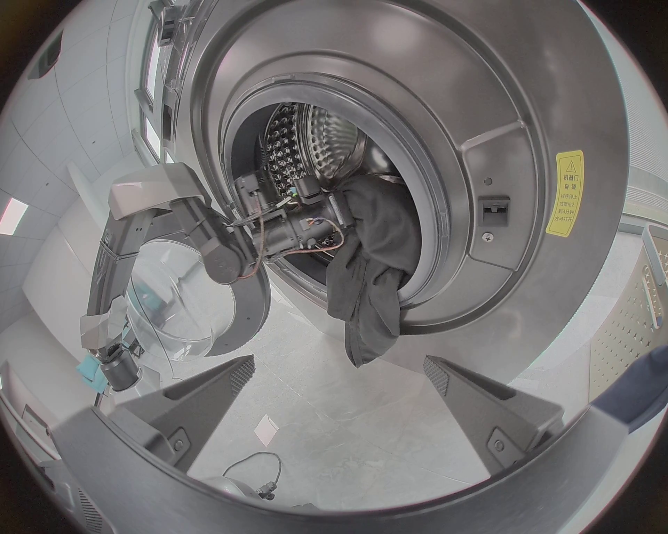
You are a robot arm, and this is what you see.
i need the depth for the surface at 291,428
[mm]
~433 mm.
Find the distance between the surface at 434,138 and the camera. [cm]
~8.7 cm.
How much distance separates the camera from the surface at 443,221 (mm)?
~120 mm.
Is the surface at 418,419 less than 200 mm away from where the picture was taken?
No.
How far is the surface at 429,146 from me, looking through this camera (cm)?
~9.1 cm.
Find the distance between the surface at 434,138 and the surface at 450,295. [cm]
~15.1 cm.
